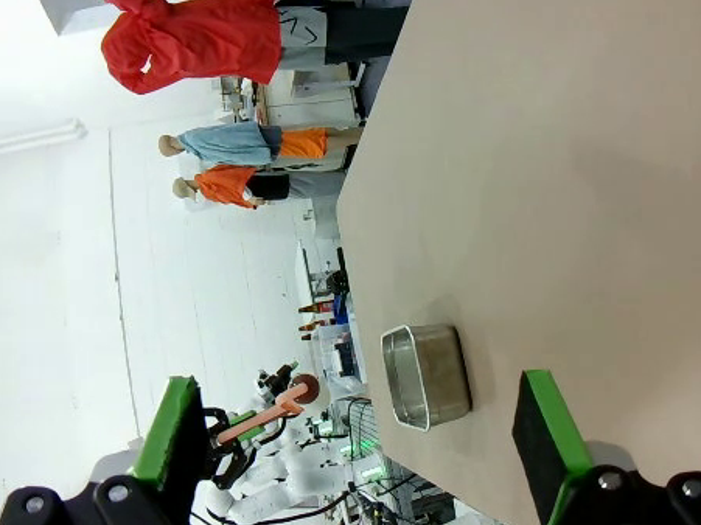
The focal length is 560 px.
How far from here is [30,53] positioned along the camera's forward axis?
3969mm

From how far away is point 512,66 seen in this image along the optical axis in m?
0.412

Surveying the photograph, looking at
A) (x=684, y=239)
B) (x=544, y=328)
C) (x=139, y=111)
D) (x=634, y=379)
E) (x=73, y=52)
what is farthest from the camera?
(x=139, y=111)

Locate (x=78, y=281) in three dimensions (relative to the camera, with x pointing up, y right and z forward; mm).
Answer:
(-202, -2579, 4943)

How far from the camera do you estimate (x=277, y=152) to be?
4979mm

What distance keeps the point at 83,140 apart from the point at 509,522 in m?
5.799

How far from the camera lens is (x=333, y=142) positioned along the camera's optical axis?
4986 mm

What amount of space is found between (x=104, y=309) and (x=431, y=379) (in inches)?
195.86

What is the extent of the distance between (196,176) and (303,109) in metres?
1.245

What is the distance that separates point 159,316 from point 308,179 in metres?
1.974

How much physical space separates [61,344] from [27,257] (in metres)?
0.916

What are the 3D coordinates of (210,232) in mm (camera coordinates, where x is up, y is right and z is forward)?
(293, -1382, 5464)

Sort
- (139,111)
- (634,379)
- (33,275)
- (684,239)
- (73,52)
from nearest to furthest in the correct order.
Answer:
(684,239) < (634,379) < (73,52) < (33,275) < (139,111)

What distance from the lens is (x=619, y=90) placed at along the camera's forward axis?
0.290 meters

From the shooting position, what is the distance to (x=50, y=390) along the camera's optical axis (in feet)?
15.127

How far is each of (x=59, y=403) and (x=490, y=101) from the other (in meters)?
5.201

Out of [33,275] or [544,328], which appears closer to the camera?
[544,328]

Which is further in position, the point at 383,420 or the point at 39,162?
the point at 39,162

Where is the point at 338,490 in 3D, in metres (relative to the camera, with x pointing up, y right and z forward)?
(-0.901, -0.054, 2.116)

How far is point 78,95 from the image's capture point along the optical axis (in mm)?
4735

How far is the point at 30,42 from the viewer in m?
3.836

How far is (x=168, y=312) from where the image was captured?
514.5cm

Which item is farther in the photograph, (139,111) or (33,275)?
(139,111)
